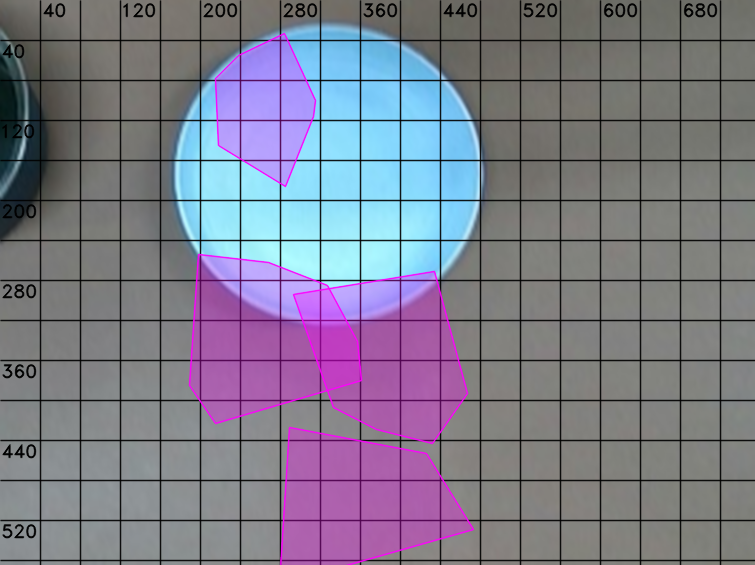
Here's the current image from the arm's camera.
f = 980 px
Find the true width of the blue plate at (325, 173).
~202 millimetres.
